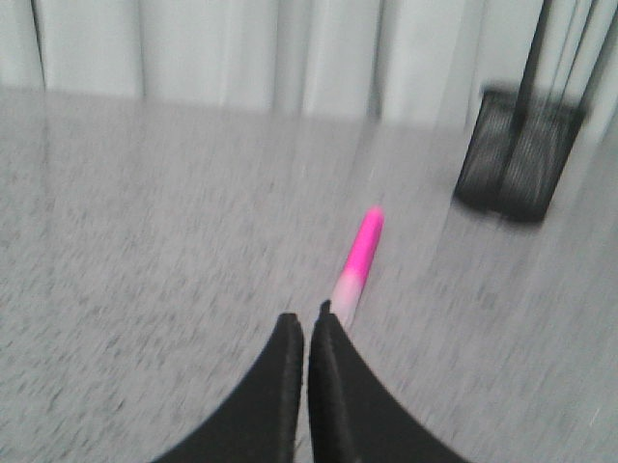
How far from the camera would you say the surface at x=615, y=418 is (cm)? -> 22.7 centimetres
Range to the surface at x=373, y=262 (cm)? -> 31.9 centimetres
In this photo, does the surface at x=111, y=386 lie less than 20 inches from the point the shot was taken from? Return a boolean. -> true
